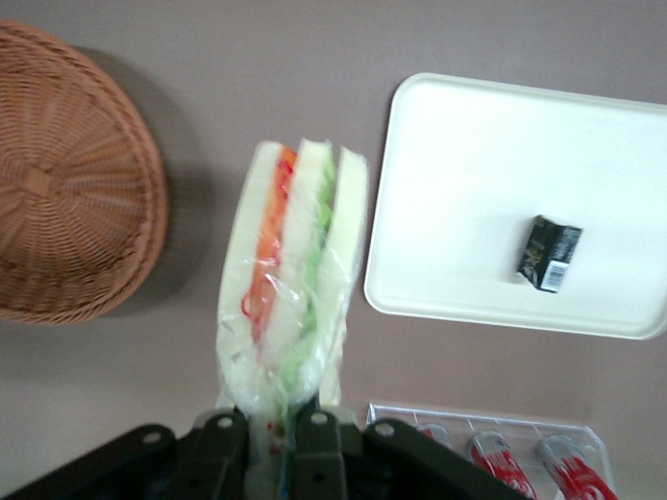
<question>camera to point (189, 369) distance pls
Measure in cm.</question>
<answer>52.6 centimeters</answer>
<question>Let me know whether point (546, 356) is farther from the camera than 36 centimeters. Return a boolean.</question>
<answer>true</answer>
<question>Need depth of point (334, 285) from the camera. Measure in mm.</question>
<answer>140 millimeters</answer>
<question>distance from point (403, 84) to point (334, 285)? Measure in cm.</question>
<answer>34.9 centimeters</answer>
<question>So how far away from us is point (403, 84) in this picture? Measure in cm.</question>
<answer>42.4 centimeters</answer>
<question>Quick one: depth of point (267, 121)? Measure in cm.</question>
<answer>43.6 centimeters</answer>
